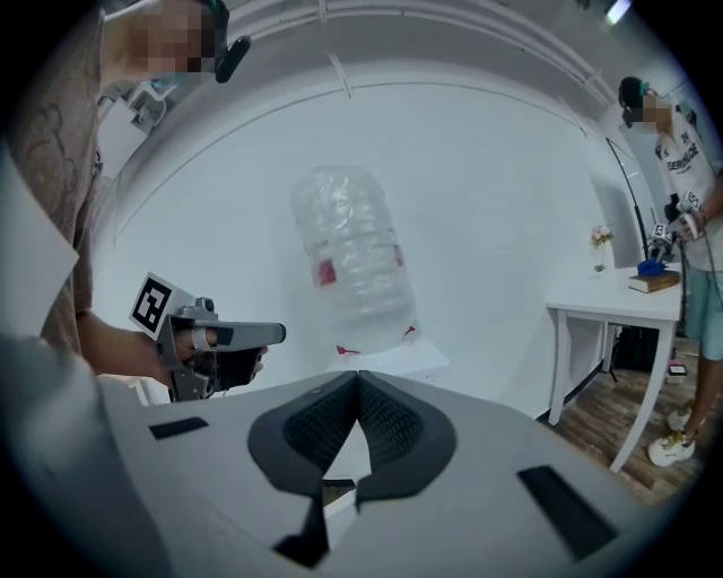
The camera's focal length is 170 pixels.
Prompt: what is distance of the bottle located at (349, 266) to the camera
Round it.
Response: 37 centimeters

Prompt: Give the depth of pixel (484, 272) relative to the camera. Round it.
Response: 61 centimeters

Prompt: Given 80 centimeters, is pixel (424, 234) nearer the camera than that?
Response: Yes

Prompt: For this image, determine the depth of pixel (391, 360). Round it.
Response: 39 centimeters

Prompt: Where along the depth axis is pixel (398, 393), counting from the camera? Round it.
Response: 7 centimeters

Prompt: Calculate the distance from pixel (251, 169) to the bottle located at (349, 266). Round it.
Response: 80 centimeters

